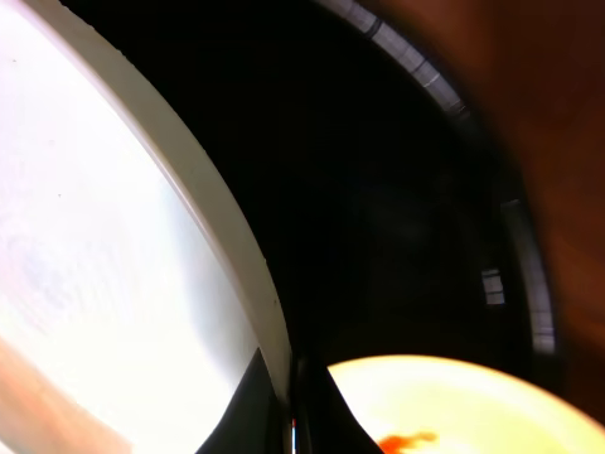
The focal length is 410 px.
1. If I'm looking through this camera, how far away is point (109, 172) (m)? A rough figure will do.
~0.10m
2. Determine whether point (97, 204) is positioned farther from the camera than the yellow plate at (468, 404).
nope
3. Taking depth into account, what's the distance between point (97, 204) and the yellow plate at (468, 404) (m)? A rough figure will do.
~0.15m
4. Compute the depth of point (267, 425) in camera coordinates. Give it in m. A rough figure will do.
~0.06m
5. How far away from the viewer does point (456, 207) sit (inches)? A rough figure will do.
~7in
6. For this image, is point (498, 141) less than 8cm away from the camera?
nope
